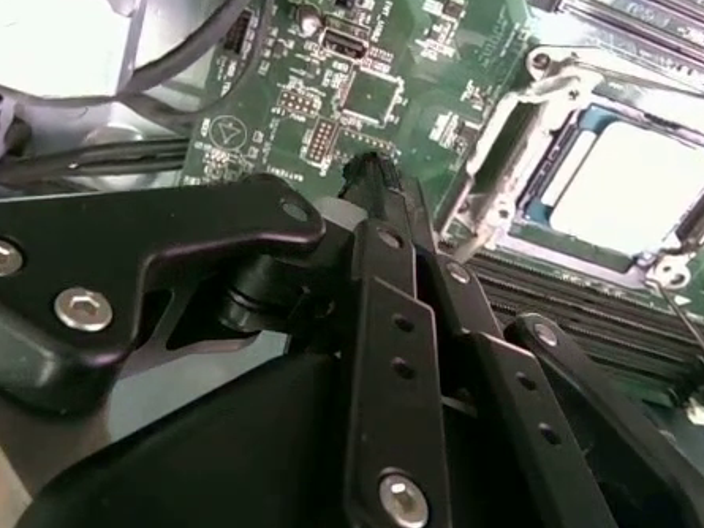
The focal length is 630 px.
<question>What's the range from the camera to the spot at pixel x=560, y=299?</question>
<answer>Roughly 25.5 cm from the viewpoint.</answer>
<question>Please tell me the depth of the spot at pixel x=162, y=283 as seen from the camera.</question>
<answer>About 9.2 cm.</answer>
<question>distance camera the spot at pixel x=617, y=478</question>
<answer>Around 10.3 cm.</answer>
<question>does the spot at pixel x=143, y=212 sit further than 7 cm away from the lens</question>
<answer>Yep.</answer>
<question>What's the camera's distance to the spot at pixel x=465, y=414?</question>
<answer>Roughly 9.5 cm.</answer>
<question>From this vantage point, how far off is the spot at pixel x=366, y=3?</question>
<answer>Close to 18.8 cm.</answer>
<question>Need depth of the spot at pixel x=295, y=261 from the camera.</question>
<answer>Around 11.1 cm.</answer>
